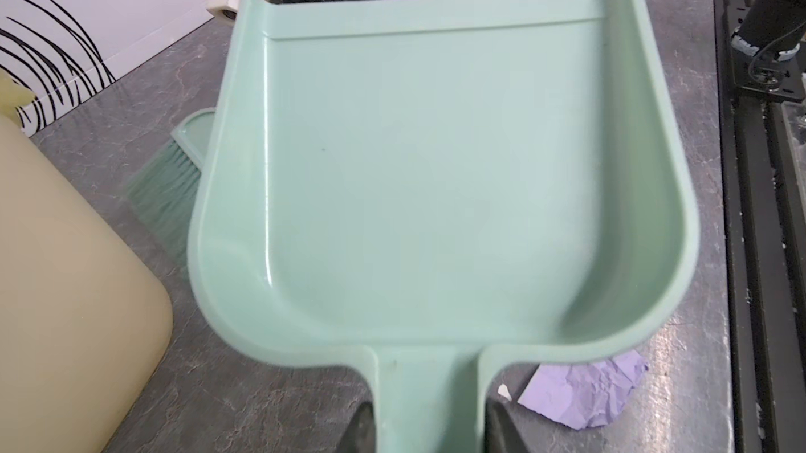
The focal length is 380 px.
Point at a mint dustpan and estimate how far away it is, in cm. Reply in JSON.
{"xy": [440, 159], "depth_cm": 13.4}
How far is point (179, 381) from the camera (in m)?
0.266
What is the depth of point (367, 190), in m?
0.134
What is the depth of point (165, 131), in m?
0.431
